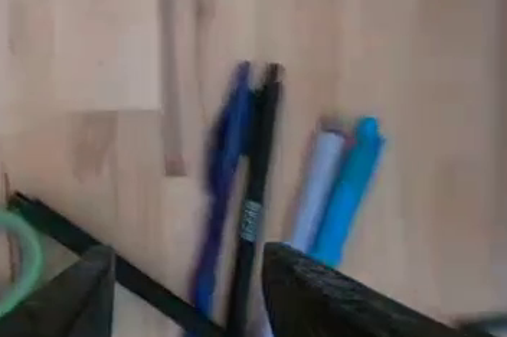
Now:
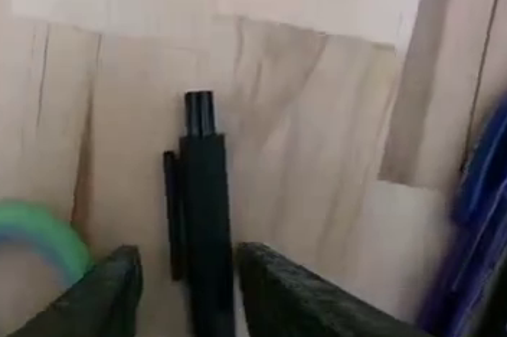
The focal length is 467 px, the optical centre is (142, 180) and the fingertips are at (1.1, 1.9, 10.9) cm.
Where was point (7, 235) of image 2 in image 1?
out of view
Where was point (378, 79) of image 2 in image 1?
[151, 127]
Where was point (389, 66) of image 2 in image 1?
[155, 119]
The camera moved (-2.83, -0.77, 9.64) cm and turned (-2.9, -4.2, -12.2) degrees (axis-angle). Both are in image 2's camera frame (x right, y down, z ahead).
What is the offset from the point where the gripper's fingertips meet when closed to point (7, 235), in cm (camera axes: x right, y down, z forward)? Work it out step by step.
Same point in image 1: out of view, so can't triangulate
Depth by eye ≈ 9.6 cm
Right of the camera = (x − centre x) × depth ÷ focal length = (7 − 142) × 9.6 ÷ 467 = -2.8 cm
Down from the camera = (y − centre y) × depth ÷ focal length = (235 − 180) × 9.6 ÷ 467 = 1.1 cm
Offset = (right, down, depth) − fingertips = (-2.8, 1.1, 9.6) − (1.1, 1.9, 10.9) = (-3.9, -0.8, -1.3) cm
Is that point where the fingertips would close? maybe
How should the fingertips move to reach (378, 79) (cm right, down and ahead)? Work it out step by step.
Same point in image 1: (151, 127)
Lens distortion: small
Corrected for the turn = (151, 127) rotated by (2.9, 4.2, 12.2) degrees = (199, 110)
Parallax in x = 199 − 378 = -179 px
Pixels from centre = 199 − 142 = 57 px
Depth = (focal length × move right − pixels from centre × move ahead) ÷ parallax = (467 × (-2.83) − 57 × 9.64) ÷ (-179) = (-1321.61 − 549.48) ÷ (-179) = -1871.09 ÷ (-179) = 10.5 cm
Right of the camera = (x − centre x) × depth ÷ focal length = (378 − 142) × 10.5 ÷ 467 = 5.3 cm
Down from the camera = (y − centre y) × depth ÷ focal length = (79 − 180) × 10.5 ÷ 467 = -2.3 cm
Offset = (right, down, depth) − fingertips = (5.3, -2.3, 10.5) − (1.1, 1.9, 10.9) = (4.2, -4.2, -0.4) cm
Is that point where the fingertips would close? no
